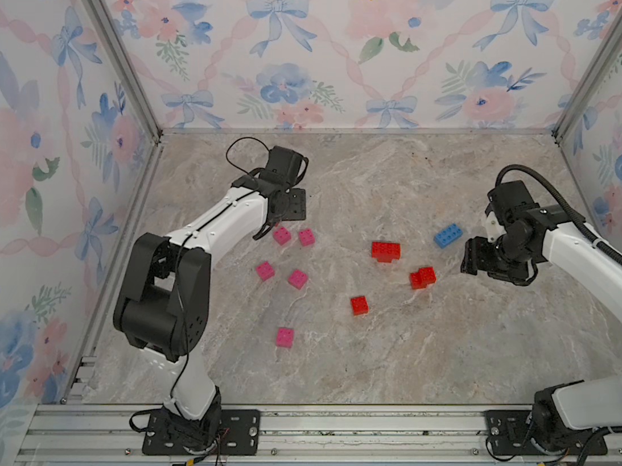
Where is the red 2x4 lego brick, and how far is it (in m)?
(382, 252), 0.951 m
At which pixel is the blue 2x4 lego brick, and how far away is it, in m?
(448, 236), 0.993 m
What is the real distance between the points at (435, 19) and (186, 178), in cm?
74.1
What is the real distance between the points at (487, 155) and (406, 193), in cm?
27.2
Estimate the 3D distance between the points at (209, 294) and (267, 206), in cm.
18.0
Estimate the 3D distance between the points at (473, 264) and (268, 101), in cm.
70.5
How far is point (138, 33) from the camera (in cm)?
102.7
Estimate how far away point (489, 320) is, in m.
0.89
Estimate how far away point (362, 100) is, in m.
1.19
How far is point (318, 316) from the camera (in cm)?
89.6
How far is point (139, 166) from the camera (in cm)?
120.3
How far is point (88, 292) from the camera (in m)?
0.95
